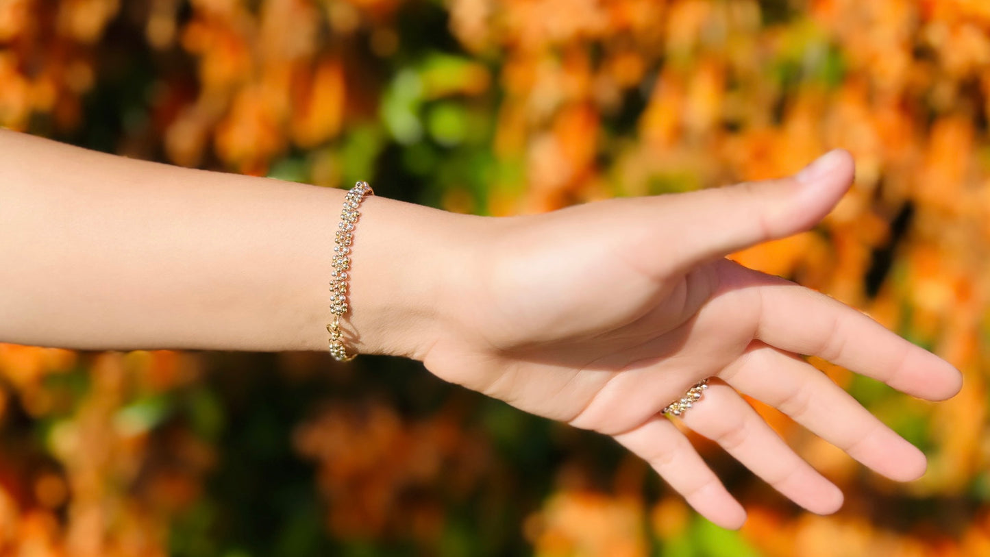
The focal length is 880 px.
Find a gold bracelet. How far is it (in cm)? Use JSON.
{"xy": [342, 267], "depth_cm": 29.4}
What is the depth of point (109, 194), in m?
0.290
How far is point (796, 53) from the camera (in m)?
0.353
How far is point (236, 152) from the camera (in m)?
0.354
